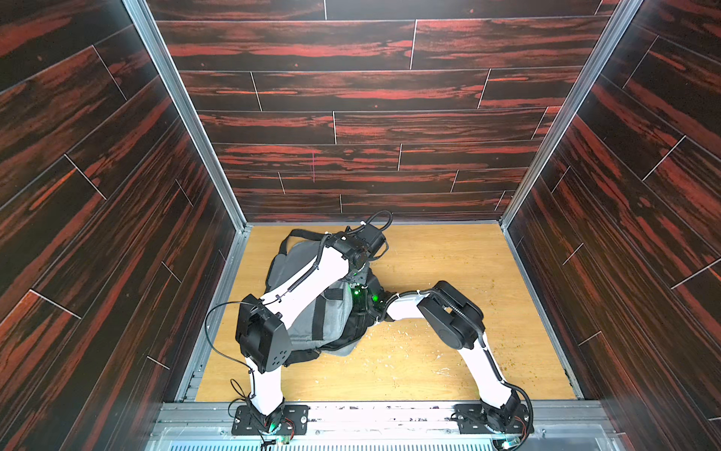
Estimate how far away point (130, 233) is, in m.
0.67
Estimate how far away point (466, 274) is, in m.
1.06
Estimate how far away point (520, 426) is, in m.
0.73
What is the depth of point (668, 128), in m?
0.59
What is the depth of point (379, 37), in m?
0.71
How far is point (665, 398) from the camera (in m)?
0.61
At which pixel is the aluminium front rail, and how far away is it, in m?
(383, 426), 0.739 m
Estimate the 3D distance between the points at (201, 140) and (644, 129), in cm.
123.0
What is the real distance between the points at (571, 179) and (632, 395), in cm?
60.8
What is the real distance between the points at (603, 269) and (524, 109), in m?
0.53
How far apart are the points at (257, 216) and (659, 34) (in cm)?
132.8
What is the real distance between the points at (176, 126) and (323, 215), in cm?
59.3
